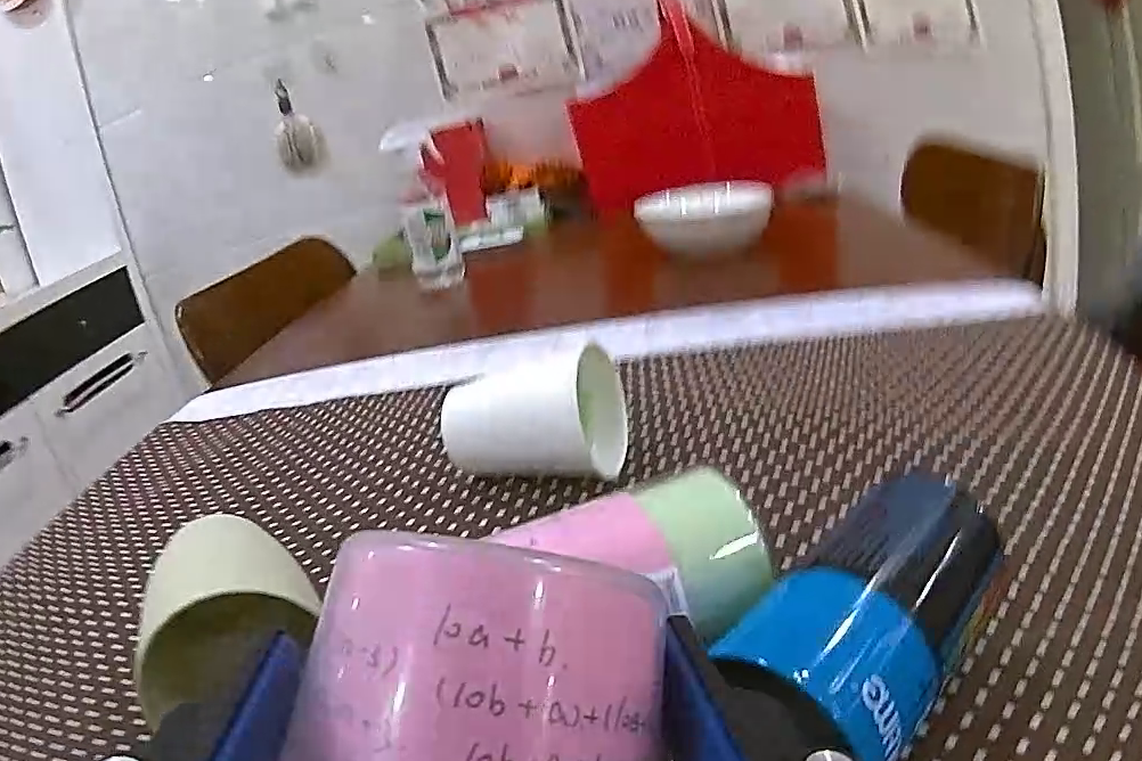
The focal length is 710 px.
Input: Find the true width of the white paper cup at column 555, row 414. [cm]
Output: 6.1
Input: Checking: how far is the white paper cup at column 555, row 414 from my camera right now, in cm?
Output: 35.9
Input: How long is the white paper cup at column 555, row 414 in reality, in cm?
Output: 10.8
